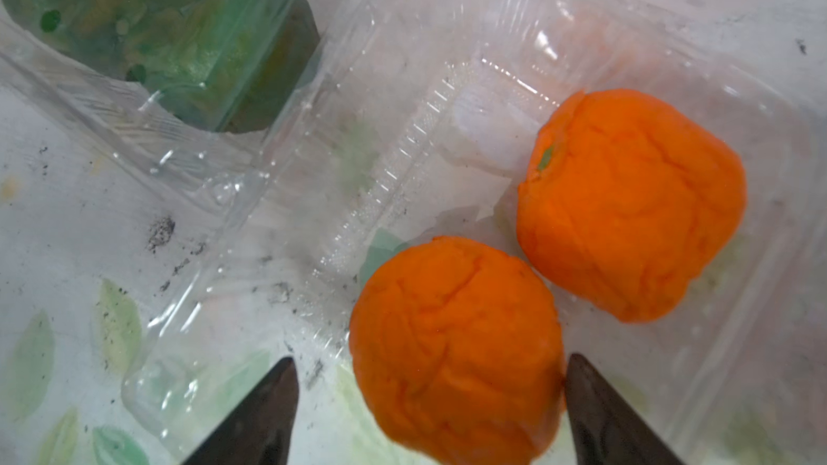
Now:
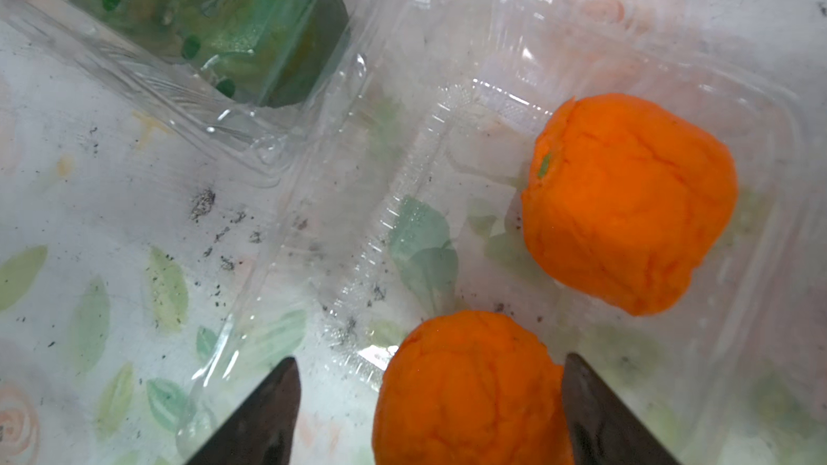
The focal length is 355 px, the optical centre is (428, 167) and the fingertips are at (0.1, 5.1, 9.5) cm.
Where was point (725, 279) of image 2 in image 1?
[712, 311]
